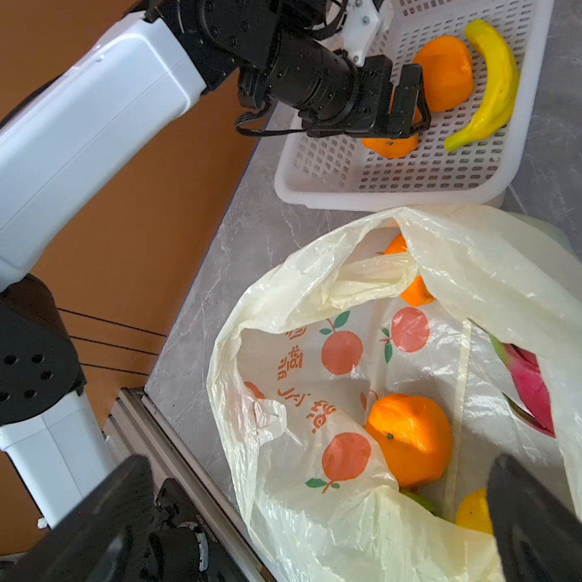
If your eyes travel down the frame, which of the orange located at (406, 425) or the yellow fruit located at (490, 118) is the final one they meet?
Answer:
the orange
Gripper's leading side when heading for the yellow fruit located at (490, 118), camera view: right or left?
Answer:
right
Sliding the orange located at (406, 425) straight sideways out of the frame, which way is the longer trip, left or right?
Answer:
left
Dragging the orange located at (406, 425) to the left in the image: away from the centre or toward the centre?
Answer:
toward the centre
Which direction, right or left, do you sweep the yellow fruit located at (490, 118) to get it farther from the gripper, as the camera sees it?
Answer:
right
